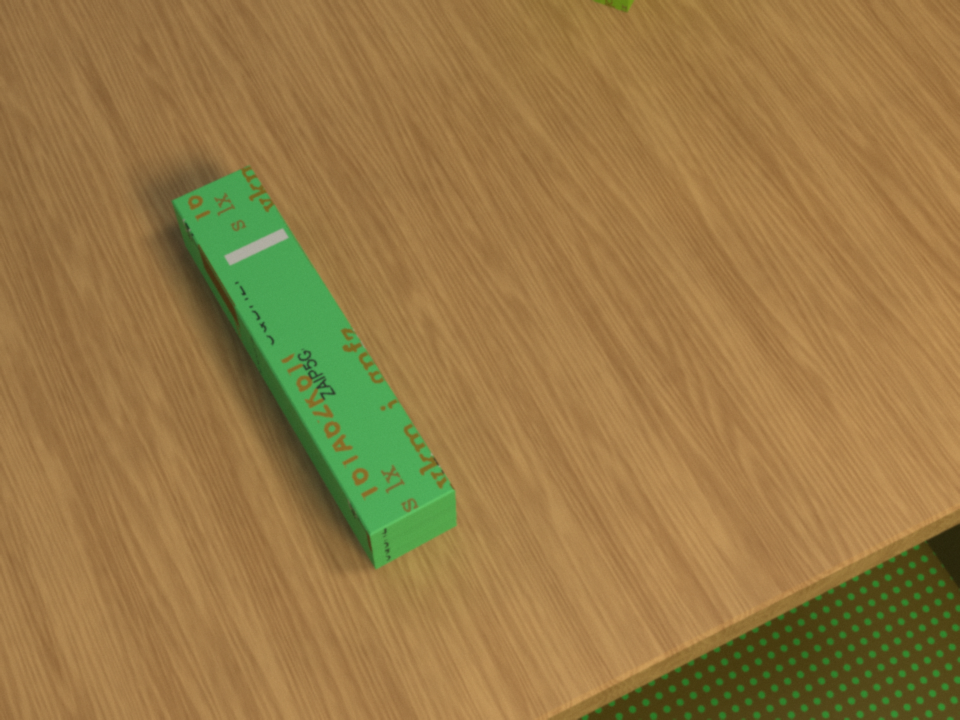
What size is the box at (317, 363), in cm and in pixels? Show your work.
Real size ≈ 20.0 cm
Edge pixels: (211, 182), (423, 543)
Size in pixels = √((423 − 211)² + (543 − 182)²) = 419 px
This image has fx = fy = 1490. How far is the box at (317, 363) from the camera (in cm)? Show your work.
Depth = focal length × real size ÷ size in pixels = 1490 × 20.0 ÷ 419 = 71.1 cm
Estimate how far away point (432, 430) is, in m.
0.69
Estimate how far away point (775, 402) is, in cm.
69.4
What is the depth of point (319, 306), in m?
0.67
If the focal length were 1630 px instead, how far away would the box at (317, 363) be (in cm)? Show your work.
Depth = focal length × real size ÷ size in pixels = 1630 × 20.0 ÷ 419 = 77.8 cm
